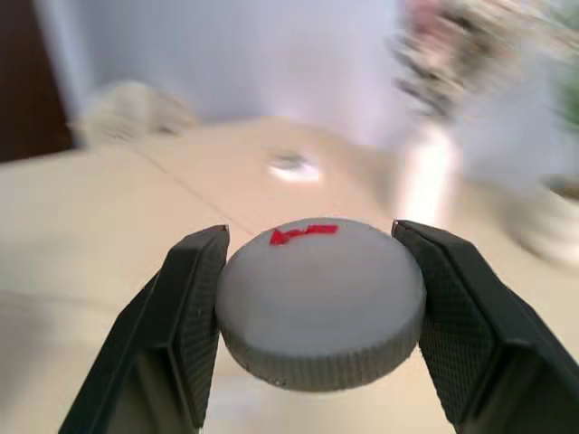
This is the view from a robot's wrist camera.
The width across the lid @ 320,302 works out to 4.5 cm.
